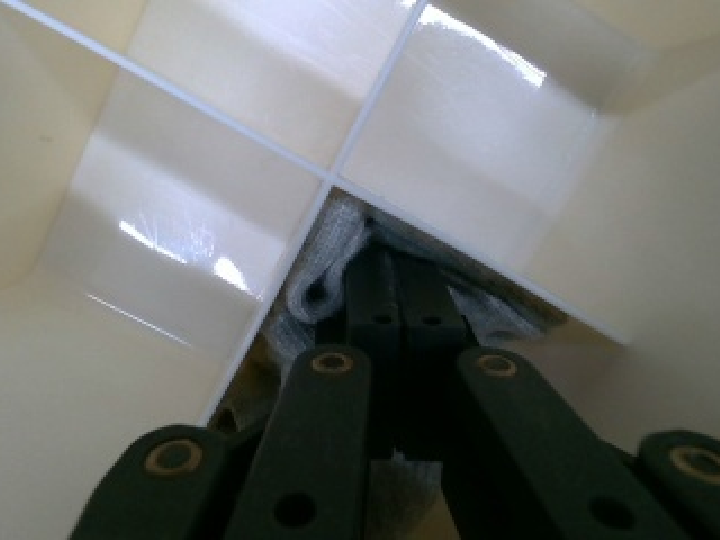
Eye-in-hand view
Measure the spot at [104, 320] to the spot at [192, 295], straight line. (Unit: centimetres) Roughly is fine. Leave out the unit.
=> 2
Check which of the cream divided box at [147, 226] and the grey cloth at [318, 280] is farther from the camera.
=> cream divided box
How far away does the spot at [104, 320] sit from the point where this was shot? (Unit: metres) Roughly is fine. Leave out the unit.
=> 0.12
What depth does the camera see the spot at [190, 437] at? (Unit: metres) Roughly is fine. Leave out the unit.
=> 0.06
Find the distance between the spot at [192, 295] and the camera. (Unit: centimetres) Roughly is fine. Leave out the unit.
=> 13
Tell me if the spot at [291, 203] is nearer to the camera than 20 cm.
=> Yes
